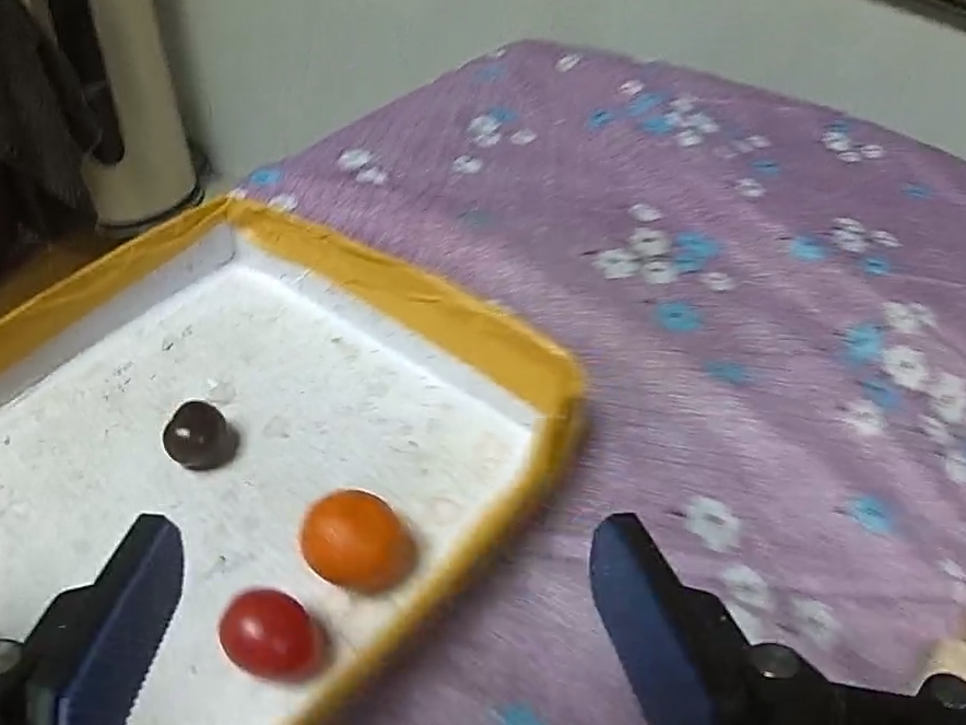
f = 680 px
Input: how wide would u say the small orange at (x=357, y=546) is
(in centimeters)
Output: 3.1
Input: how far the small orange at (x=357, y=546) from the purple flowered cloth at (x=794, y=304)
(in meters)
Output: 0.259
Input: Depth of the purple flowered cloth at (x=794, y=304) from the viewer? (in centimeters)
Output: 30.3
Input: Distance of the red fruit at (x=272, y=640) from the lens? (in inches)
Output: 7.1
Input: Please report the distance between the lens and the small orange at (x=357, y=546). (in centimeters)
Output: 20.0
